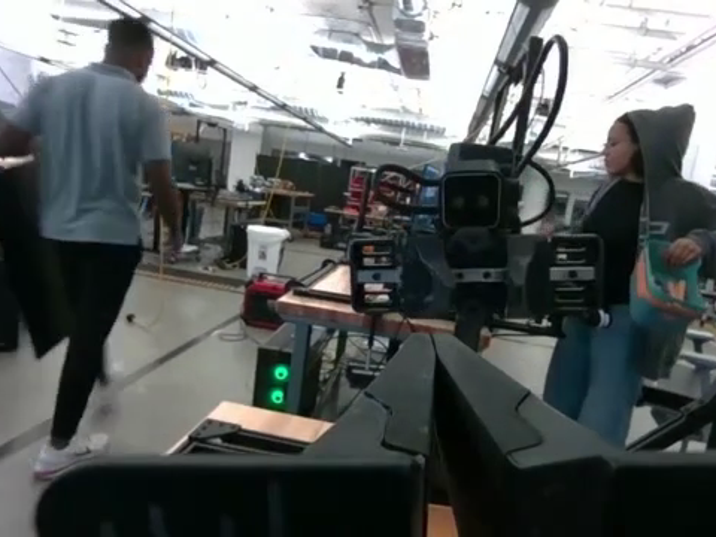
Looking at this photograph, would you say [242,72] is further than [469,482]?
Yes

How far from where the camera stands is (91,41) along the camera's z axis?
204.12 inches

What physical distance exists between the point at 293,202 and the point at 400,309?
213.15 inches

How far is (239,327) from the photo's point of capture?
4139 mm

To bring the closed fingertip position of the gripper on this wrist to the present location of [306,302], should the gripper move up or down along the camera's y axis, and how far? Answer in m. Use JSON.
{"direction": "down", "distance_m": 0.104}

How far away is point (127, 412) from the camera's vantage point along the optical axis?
8.387 ft

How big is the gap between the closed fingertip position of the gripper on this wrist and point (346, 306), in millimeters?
1737

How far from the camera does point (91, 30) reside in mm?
5165

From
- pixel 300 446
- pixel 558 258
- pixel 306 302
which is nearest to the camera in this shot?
pixel 558 258

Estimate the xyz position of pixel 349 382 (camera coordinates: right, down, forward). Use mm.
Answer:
(-44, 646, 2741)

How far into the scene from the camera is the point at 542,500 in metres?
0.05

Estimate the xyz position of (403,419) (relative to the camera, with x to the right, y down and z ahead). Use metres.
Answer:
(0.006, 0.021, 0.065)

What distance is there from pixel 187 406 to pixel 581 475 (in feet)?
9.57

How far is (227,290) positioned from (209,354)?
6.015 ft

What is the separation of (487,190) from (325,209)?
5314 millimetres

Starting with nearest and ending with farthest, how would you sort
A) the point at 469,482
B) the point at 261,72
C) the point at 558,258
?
the point at 469,482, the point at 558,258, the point at 261,72

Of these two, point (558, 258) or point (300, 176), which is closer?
point (558, 258)

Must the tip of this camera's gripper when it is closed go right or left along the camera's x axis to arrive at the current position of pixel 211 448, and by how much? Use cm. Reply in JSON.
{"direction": "left", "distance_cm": 23.6}

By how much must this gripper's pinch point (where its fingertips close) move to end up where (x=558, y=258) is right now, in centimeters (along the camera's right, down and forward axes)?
(13.4, -2.7, 24.7)

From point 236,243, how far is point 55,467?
3.90m

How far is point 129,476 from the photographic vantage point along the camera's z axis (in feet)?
0.12

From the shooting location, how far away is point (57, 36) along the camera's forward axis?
16.808 ft

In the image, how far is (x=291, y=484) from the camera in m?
0.04

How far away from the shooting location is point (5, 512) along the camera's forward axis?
1.77 meters

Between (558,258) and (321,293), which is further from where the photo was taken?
(321,293)

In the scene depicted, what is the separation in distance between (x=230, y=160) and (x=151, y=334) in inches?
104.97

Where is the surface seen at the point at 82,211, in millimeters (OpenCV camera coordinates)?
(-1100, -230, 2000)
